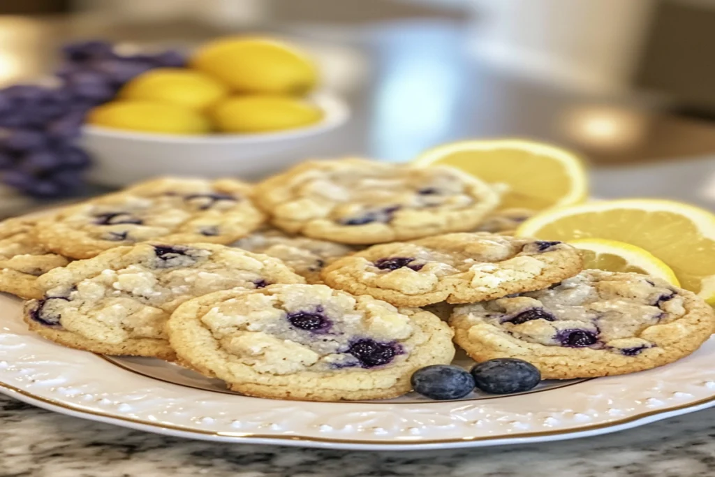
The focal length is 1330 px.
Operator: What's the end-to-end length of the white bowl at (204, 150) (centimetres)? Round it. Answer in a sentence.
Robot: I'd put the white bowl at (204, 150) at 14 centimetres.
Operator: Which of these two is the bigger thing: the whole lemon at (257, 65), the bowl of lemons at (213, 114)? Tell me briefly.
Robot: In real life, the bowl of lemons.
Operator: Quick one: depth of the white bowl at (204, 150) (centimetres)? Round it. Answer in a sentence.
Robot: I'd say 73 centimetres.
